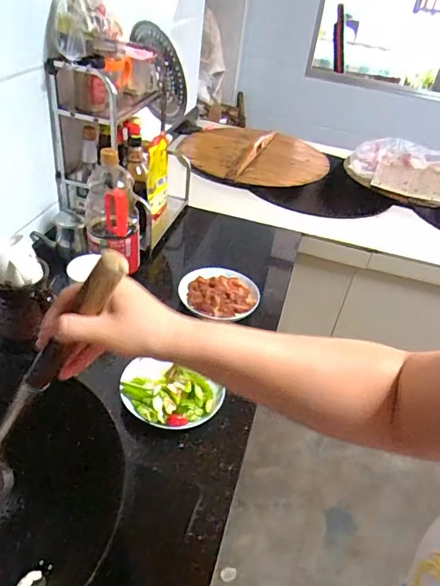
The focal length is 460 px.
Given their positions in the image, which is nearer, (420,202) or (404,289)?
(404,289)

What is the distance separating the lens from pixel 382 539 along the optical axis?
5.068 ft

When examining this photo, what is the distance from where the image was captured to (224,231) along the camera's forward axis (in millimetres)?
1422

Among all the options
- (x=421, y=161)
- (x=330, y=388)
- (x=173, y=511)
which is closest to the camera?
(x=330, y=388)

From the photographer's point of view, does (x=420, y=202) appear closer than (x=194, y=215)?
No

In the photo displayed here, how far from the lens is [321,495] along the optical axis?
1513mm

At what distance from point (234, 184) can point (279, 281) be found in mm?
355

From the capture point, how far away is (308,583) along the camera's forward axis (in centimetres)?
135.1

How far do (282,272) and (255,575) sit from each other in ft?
2.946

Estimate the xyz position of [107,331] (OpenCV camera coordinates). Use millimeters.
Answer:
(-94, 32, 387)

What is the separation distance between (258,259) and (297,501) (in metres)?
0.793

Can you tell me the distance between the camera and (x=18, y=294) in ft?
2.623

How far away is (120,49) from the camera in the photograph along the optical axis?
101.1 centimetres

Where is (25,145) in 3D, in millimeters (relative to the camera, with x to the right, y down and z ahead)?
(-421, -320, 1004)

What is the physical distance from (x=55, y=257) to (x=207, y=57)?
1.693 meters

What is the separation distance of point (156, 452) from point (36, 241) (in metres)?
0.569

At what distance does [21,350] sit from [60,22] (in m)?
0.629

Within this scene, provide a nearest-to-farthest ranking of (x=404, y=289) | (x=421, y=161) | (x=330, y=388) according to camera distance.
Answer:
(x=330, y=388) < (x=404, y=289) < (x=421, y=161)

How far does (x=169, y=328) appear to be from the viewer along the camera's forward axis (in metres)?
0.407

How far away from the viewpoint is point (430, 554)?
267 mm

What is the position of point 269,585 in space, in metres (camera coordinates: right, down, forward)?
(0.142, 0.837, 1.326)

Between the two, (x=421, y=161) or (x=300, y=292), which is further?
(x=421, y=161)

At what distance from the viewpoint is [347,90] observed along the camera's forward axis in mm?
2528
